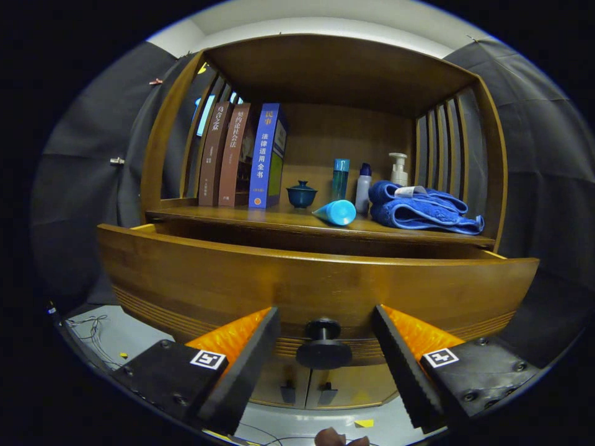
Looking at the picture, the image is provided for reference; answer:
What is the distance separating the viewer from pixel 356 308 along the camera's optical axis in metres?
0.134

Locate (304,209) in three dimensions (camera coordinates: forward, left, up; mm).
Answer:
(395, -13, 31)

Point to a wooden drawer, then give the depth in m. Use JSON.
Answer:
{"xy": [183, 279], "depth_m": 0.145}

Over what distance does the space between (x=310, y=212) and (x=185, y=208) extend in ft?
0.678

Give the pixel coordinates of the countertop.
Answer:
[222, 215]

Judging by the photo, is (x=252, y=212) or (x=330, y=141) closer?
(x=252, y=212)

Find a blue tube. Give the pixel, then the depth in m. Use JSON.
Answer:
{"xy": [336, 211], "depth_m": 0.206}

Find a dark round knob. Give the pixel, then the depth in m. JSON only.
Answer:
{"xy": [323, 347], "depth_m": 0.108}

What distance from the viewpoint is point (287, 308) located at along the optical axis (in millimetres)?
139

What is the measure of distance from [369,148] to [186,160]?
436 mm

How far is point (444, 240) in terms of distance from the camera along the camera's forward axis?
0.588 ft

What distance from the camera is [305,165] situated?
1.661 feet

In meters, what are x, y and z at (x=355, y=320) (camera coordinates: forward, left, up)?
(0.135, -0.042, -0.086)

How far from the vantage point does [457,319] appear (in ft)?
0.412

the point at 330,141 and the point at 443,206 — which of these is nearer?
the point at 443,206

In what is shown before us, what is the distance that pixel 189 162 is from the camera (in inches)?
11.50

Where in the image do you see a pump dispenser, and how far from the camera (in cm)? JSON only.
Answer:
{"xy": [398, 168], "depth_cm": 41.2}

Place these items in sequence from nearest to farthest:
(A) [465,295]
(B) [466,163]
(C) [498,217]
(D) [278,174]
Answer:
(A) [465,295]
(C) [498,217]
(B) [466,163]
(D) [278,174]

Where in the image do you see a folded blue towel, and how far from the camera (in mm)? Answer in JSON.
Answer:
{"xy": [423, 210], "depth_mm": 226}

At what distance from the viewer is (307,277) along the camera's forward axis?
0.440 ft

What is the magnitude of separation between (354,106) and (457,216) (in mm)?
444

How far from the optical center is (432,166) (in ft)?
1.265

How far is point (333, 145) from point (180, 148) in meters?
0.673
